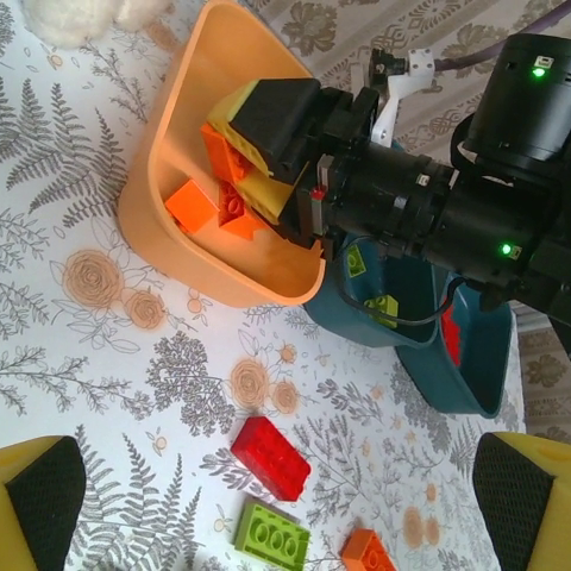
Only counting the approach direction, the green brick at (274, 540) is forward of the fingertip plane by 6 in.
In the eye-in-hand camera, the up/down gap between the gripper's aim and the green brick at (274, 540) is 10 in down.
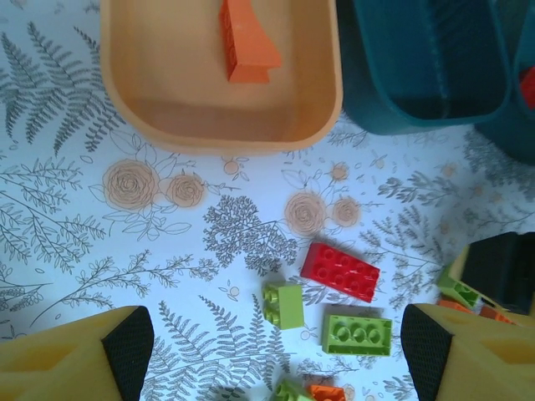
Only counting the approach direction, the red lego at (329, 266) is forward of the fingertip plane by 6 in.
